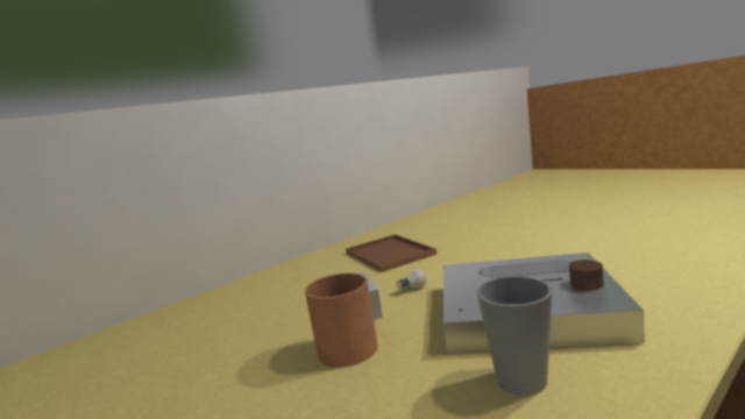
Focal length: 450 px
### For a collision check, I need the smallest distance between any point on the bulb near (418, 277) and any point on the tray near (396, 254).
0.093 m

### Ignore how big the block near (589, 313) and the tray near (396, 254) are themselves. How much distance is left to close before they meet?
0.144 m

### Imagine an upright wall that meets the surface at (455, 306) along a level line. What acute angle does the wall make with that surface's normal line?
0 degrees

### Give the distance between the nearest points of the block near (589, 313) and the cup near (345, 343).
0.086 m

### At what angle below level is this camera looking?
12 degrees

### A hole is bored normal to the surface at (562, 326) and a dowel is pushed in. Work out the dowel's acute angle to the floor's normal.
90 degrees

